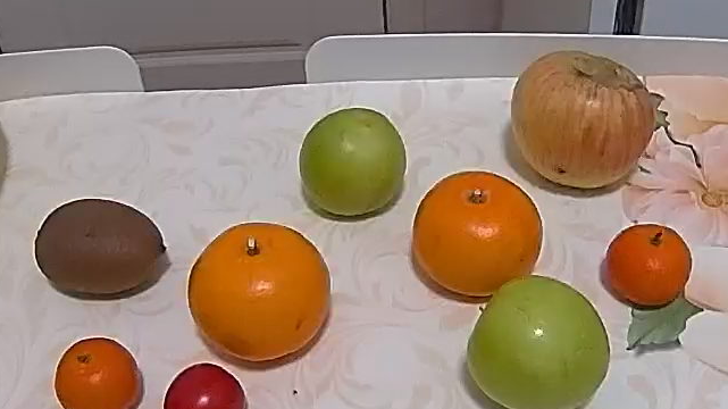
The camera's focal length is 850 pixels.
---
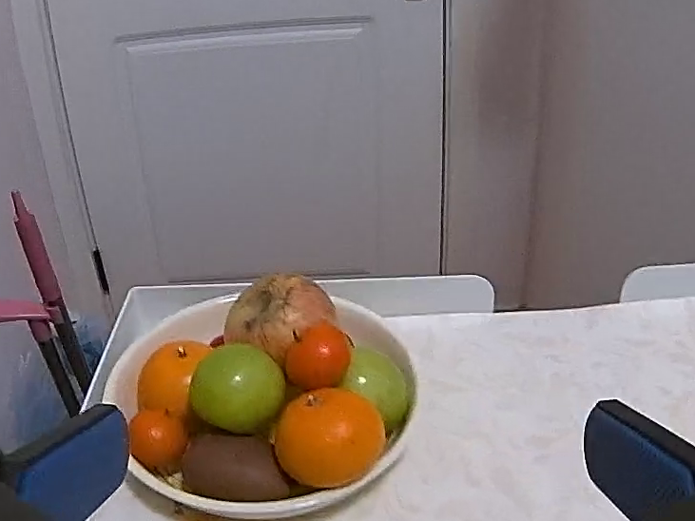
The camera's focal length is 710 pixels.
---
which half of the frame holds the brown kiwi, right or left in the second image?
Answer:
left
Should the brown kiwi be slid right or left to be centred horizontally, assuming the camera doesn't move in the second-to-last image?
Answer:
right
